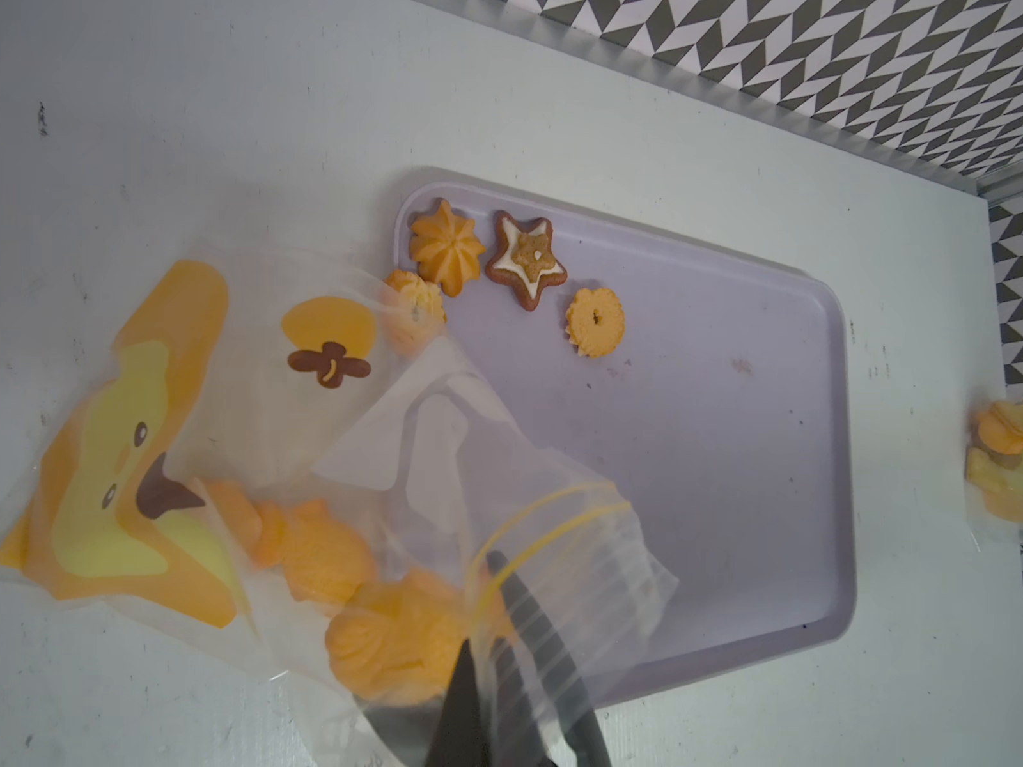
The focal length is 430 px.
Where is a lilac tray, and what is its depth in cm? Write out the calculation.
Location: (709, 417)
Endpoints: (586, 213), (785, 653)
Size in pixels = √((785 - 586)² + (653 - 213)²) = 483 px
Physical size ≈ 34.6 cm
Depth = focal length × physical size / size in pixels = 430 × 34.6 / 483 = 30.8 cm
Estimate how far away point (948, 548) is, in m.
0.443
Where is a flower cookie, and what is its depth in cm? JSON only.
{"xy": [594, 312], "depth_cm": 28.2}
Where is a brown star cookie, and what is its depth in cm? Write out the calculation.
Location: (526, 267)
Endpoints: (520, 304), (537, 219)
Size in pixels = √((537 - 520)² + (304 - 219)²) = 87 px
Physical size ≈ 5.1 cm
Depth = focal length × physical size / size in pixels = 430 × 5.1 / 87 = 25.2 cm
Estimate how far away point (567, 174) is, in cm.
29.3
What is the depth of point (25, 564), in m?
0.167
